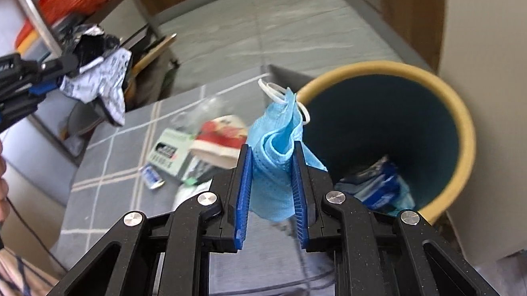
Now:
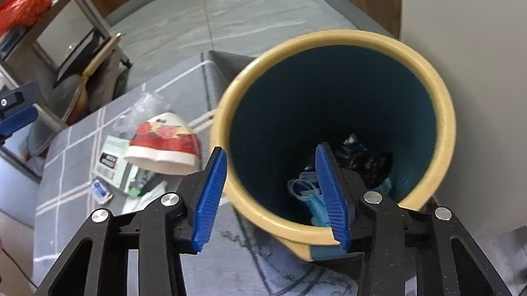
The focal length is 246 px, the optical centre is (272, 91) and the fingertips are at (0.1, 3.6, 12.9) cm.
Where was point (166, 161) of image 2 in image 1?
[229, 156]
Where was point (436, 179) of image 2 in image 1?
[449, 197]
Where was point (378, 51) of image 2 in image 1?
[416, 82]
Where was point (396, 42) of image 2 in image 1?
[431, 76]
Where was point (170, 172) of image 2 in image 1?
[229, 166]
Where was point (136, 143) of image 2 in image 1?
[201, 137]
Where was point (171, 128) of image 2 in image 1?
[234, 129]
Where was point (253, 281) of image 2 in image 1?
[293, 265]
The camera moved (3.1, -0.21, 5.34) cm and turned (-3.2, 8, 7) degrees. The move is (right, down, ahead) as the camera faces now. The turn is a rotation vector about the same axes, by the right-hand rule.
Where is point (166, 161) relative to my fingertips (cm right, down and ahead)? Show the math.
Same point in image 1: (229, 156)
Lens distortion: too large to triangulate
Estimated depth: about 25.6 cm
Right of the camera: about -12.2 cm
Down from the camera: about 8.1 cm
Offset = (right, down, depth) - fingertips = (-12.2, 8.1, 25.6) - (0.1, 3.6, 12.9) = (-12.3, 4.5, 12.7) cm
Between the fingers? no
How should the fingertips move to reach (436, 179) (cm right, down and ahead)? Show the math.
Same point in image 1: (449, 197)
Lens distortion: too large to triangulate
Estimated depth: about 16.1 cm
Right of the camera: about 13.5 cm
Down from the camera: about 7.3 cm
Offset = (right, down, depth) - fingertips = (13.5, 7.3, 16.1) - (0.1, 3.6, 12.9) = (13.4, 3.7, 3.2) cm
Between the fingers? no
